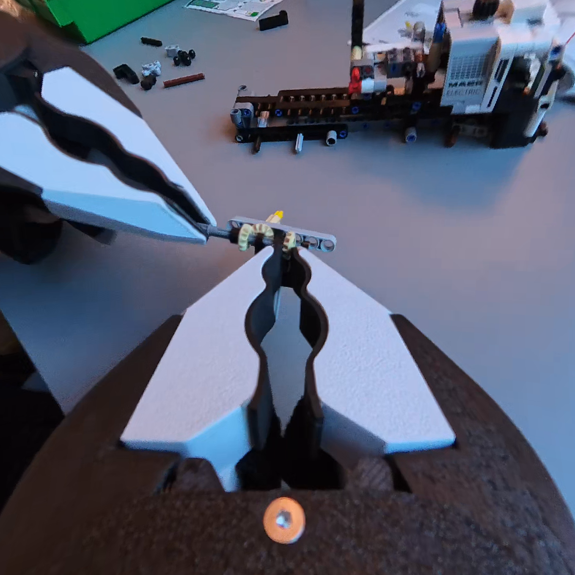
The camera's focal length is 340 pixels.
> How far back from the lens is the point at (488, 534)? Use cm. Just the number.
4.8
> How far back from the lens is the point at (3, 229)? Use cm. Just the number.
15.5
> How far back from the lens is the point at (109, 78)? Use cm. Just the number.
16.7
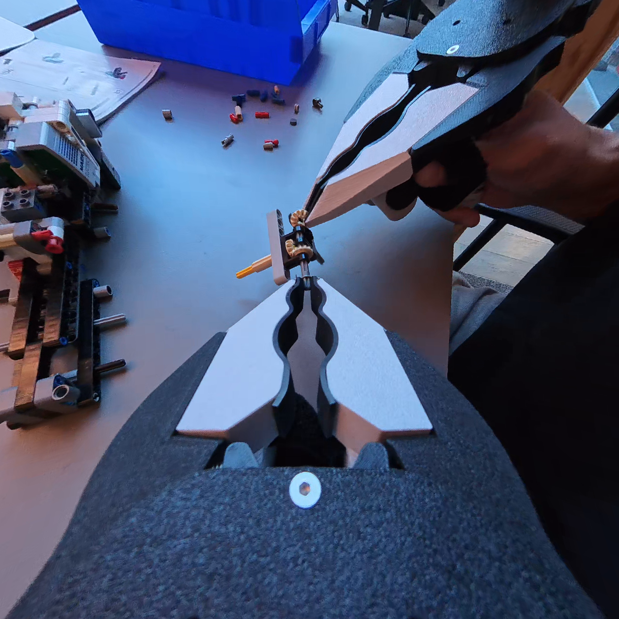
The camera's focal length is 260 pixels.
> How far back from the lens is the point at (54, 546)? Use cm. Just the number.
12.1
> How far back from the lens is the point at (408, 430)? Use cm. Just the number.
6.4
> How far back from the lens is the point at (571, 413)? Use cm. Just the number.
16.5
